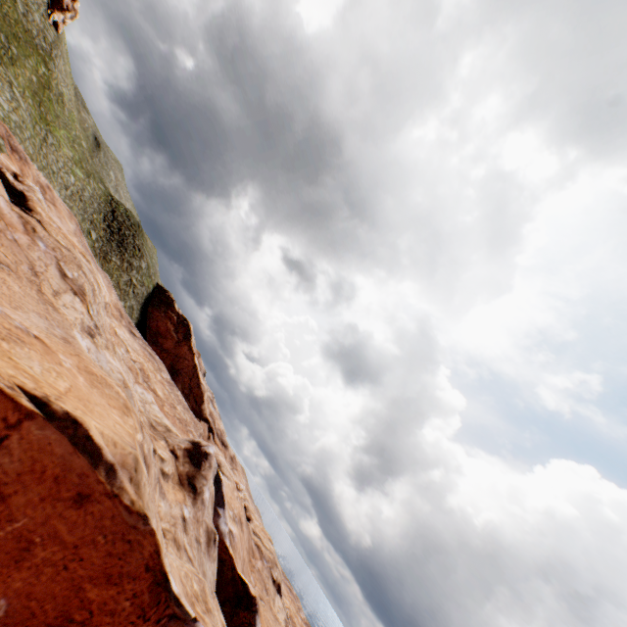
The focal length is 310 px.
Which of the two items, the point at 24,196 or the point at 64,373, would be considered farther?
the point at 24,196

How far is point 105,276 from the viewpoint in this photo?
38.0 metres

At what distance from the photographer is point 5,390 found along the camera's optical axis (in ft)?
24.1

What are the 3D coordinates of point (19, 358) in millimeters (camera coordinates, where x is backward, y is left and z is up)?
(-9062, 8510, -1289)

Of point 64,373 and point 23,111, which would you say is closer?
point 64,373

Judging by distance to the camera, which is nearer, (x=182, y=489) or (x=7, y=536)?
(x=7, y=536)

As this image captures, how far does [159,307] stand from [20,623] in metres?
51.3

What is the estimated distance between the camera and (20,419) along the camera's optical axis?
746cm

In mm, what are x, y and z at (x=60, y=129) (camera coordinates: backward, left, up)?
(-42625, 34433, 24976)

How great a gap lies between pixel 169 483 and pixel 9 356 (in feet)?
52.6

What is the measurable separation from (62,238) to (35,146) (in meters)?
23.5

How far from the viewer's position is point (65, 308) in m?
16.5

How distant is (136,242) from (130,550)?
52084mm

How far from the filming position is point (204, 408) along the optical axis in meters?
54.2

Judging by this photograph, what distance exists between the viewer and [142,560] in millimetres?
9141

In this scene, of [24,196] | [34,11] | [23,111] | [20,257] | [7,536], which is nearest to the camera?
[7,536]

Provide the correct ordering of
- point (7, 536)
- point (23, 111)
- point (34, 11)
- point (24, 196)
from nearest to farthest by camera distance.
point (7, 536), point (24, 196), point (23, 111), point (34, 11)

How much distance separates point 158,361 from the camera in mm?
38156

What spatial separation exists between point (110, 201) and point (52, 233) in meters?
38.8

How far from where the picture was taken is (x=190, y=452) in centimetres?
2467

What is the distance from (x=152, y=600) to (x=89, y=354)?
39.2ft

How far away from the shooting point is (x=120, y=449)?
956 centimetres

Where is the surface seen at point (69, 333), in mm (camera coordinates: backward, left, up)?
(-14516, 11318, -930)
